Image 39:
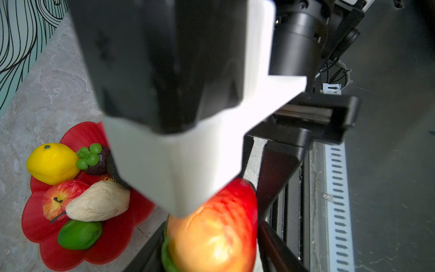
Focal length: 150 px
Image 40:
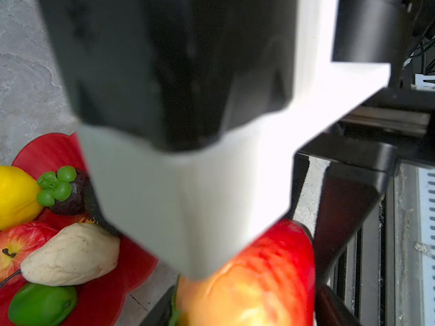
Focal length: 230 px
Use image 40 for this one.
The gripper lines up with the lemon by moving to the left.
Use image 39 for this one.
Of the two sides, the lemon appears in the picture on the left.
